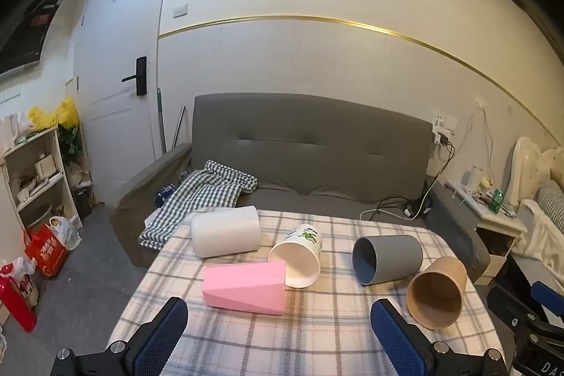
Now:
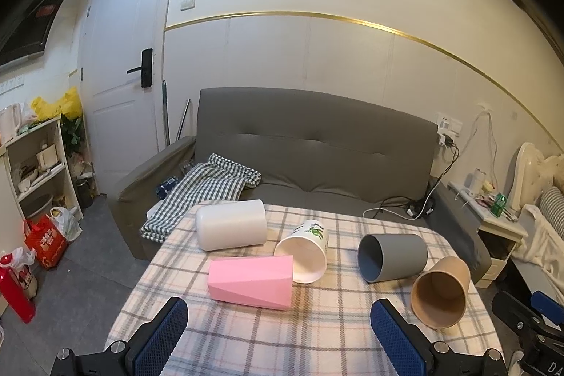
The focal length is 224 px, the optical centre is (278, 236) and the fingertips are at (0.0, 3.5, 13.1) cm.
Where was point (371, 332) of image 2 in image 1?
[366, 334]
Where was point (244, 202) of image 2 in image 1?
[237, 209]
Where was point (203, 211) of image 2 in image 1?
[197, 218]
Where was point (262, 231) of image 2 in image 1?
[255, 237]
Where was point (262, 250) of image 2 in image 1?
[256, 256]
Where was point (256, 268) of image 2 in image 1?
[250, 274]
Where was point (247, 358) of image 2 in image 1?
[243, 362]
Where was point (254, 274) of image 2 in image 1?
[248, 279]
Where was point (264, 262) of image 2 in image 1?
[258, 267]
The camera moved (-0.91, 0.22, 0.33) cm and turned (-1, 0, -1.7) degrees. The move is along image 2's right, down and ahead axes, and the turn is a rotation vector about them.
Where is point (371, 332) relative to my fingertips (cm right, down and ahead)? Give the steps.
Same point in image 1: (366, 334)
Lens distortion: too large to triangulate
Depth ~ 24.2 cm
Right of the camera ~ 11.4 cm
Down from the camera ~ 11.9 cm
Offset = (right, down, depth) - fingertips = (11.4, 11.9, 24.2) - (0.0, 3.5, 13.1) = (11.4, 8.4, 11.1) cm
Would closing now pinch that exact spot? no
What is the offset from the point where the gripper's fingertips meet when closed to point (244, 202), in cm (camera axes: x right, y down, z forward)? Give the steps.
Same point in image 1: (237, 209)
Lens distortion: small
Corrected for the turn = (237, 209) rotated by (1, 0, 1.7) degrees = (238, 204)
Shift in x = 238 - 244 = -6 px, too small to triangulate
Depth ~ 32.8 cm
Right of the camera = (x - centre x) * depth / focal length = (244 - 278) * 32.8 / 224 = -5.0 cm
Down from the camera = (y - centre y) * depth / focal length = (202 - 236) * 32.8 / 224 = -5.0 cm
Offset = (right, down, depth) - fingertips = (-5.0, -5.0, 32.8) - (0.0, 3.5, 13.1) = (-5.0, -8.5, 19.7) cm
Would closing now pinch that exact spot? no
